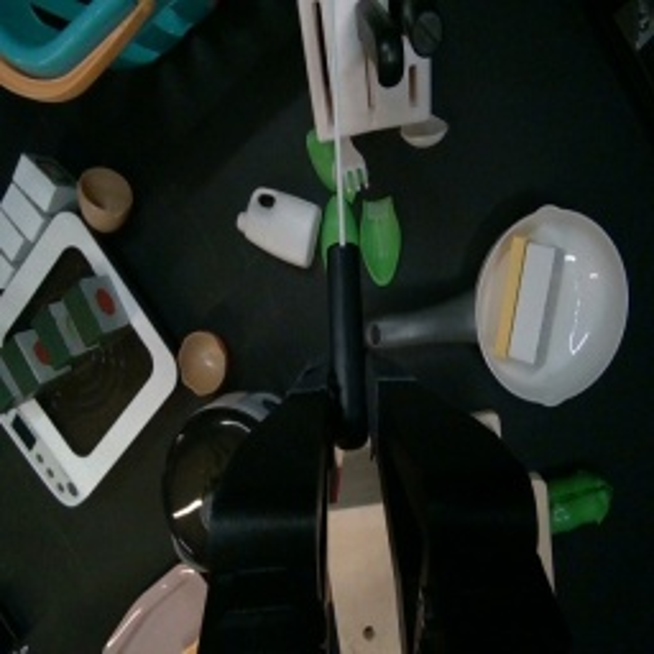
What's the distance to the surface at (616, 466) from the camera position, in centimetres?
The depth is 35.1 centimetres.
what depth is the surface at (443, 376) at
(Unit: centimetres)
36.0 centimetres, roughly.
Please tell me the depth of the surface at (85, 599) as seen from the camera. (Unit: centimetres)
Looks like 42.8 centimetres.
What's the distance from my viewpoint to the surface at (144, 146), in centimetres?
That's 36.2 centimetres.
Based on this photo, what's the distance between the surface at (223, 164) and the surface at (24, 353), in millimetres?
Roughly 203 millimetres.
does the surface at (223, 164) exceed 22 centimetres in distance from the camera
yes
